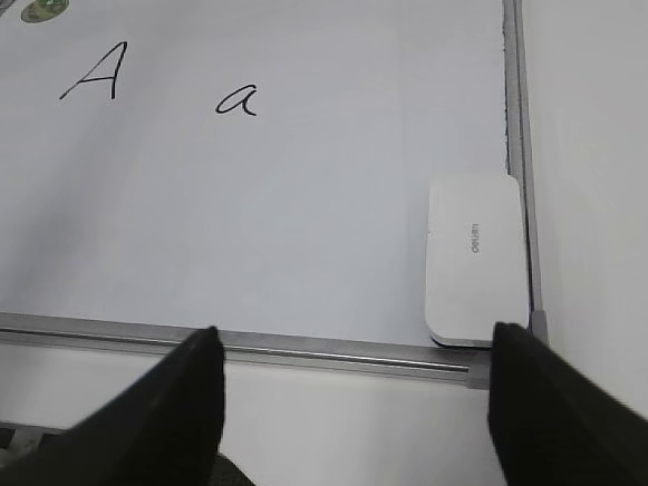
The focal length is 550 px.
Operator: What about the board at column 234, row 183, within 15 cm of the jaw tips? Write 1 for yes and 0 for no.
Robot: 0
Operator: Do you need to move left to be aligned with the white eraser? Write 1 for yes and 0 for no.
Robot: 0
